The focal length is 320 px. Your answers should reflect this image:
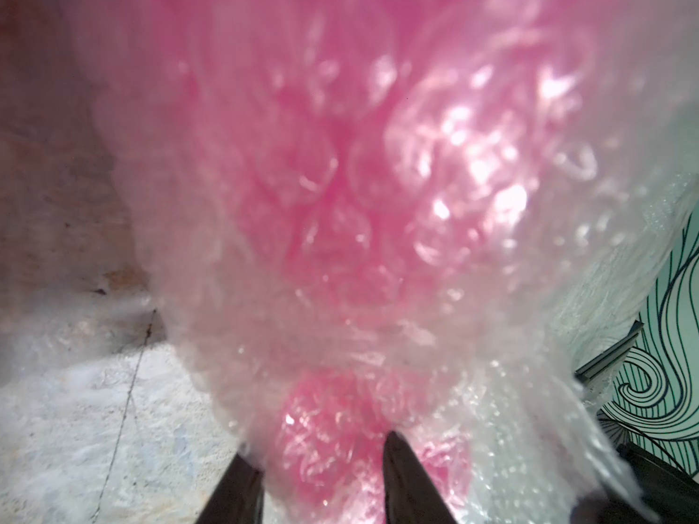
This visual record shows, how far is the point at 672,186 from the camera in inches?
14.27

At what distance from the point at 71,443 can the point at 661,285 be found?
29.85 inches

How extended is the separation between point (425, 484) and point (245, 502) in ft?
0.134

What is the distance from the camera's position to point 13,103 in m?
0.062

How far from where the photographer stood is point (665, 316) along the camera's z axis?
1.864 feet

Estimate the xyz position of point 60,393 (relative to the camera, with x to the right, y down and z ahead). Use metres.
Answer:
(-0.089, 0.038, 0.089)

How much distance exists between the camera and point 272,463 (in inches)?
5.02

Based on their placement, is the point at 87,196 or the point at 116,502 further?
the point at 116,502

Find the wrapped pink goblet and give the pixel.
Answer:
[303, 195]

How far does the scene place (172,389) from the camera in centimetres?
11.1

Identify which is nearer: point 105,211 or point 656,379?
point 105,211

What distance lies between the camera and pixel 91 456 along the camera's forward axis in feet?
0.334

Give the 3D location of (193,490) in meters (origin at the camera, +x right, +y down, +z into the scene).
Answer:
(-0.070, 0.096, 0.135)

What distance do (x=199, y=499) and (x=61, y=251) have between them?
12.2 cm

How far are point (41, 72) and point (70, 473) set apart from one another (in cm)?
11.7

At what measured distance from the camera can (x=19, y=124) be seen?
64mm

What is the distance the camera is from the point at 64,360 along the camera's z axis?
3.41 inches
